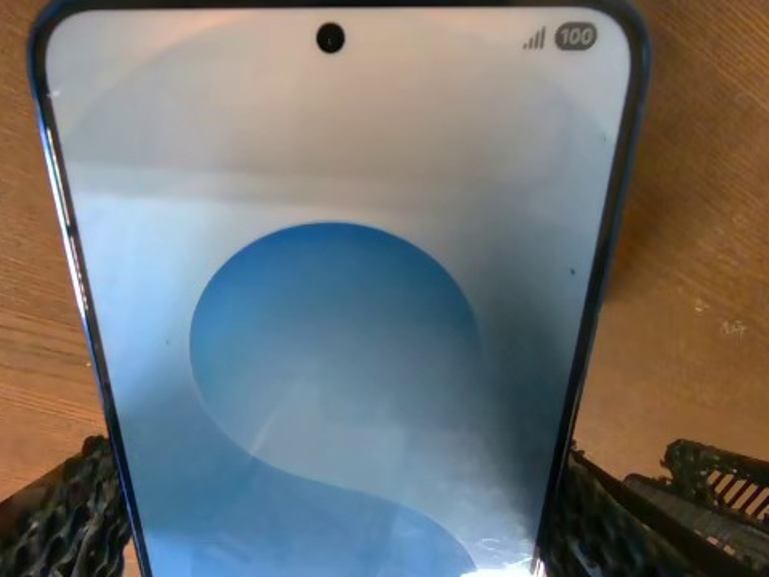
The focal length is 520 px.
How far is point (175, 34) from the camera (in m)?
0.062
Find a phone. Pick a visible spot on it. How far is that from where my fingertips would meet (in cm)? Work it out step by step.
Where the fingertips would meet: at (343, 474), depth ≈ 9.5 cm
Phone: at (338, 167), depth ≈ 6.7 cm
Forward = object depth − fingertip depth = 6.7 − 9.5 = -2.8 cm
Right of the fingertips ≈ 0.0 cm
Down from the fingertips ≈ -4.9 cm
Straight-line distance = √(forward² + right² + down²) = √((-2.8)² + 0.0² + (-4.9)²) = 5.6 cm
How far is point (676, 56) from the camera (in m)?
0.249
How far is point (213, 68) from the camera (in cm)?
6.3
